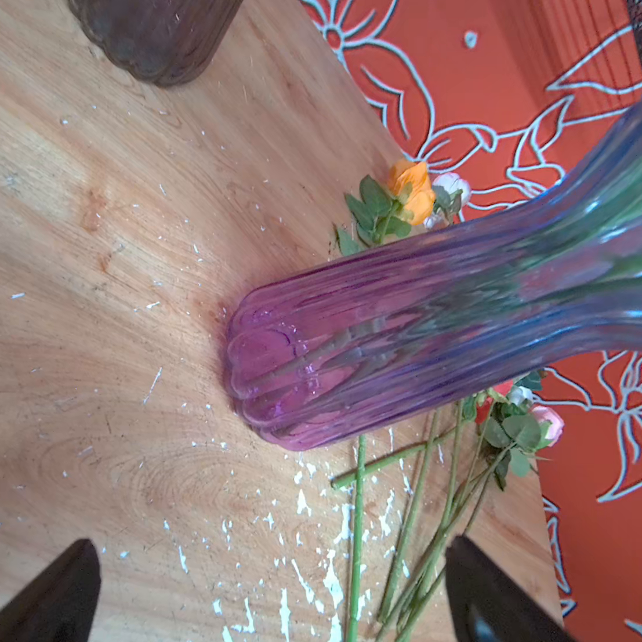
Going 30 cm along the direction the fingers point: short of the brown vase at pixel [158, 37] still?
Nope.
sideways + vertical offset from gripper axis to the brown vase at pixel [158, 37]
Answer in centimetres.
Left 6.4 cm and up 13.2 cm.
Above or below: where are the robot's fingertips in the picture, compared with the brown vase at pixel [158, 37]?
Below.
